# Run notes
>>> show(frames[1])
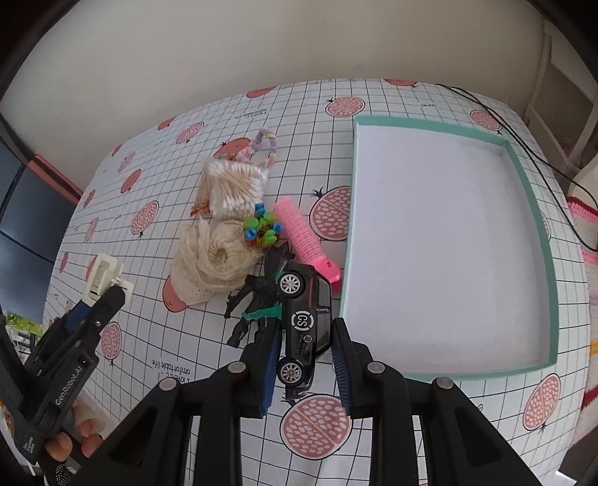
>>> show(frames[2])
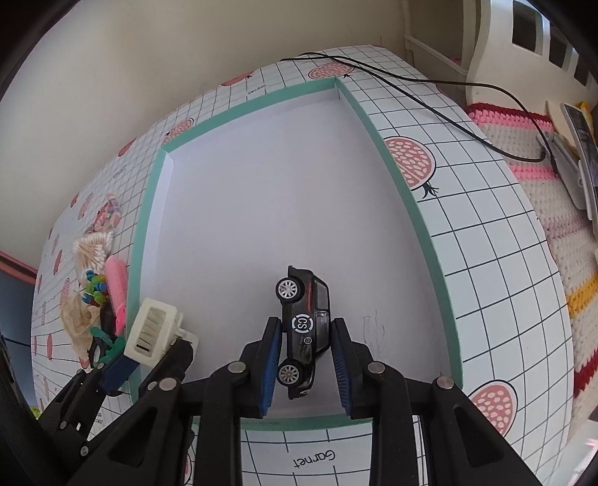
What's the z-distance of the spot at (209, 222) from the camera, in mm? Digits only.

198

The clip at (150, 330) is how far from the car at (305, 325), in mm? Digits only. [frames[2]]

123

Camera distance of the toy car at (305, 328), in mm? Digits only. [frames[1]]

102

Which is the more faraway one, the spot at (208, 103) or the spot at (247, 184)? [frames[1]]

spot at (208, 103)

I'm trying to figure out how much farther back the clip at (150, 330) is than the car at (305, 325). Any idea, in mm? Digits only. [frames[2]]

31

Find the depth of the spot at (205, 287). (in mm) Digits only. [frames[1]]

221

